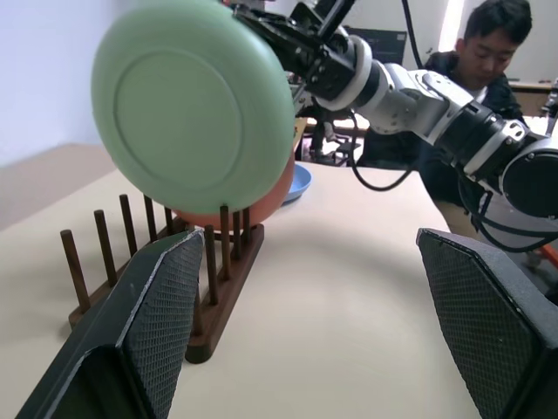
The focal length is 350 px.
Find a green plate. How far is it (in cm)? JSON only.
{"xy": [194, 109], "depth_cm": 27.2}
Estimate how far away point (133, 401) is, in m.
0.061
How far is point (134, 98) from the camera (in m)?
0.278
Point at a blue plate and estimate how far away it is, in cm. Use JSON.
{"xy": [302, 176], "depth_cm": 61.1}
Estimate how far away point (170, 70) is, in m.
0.262
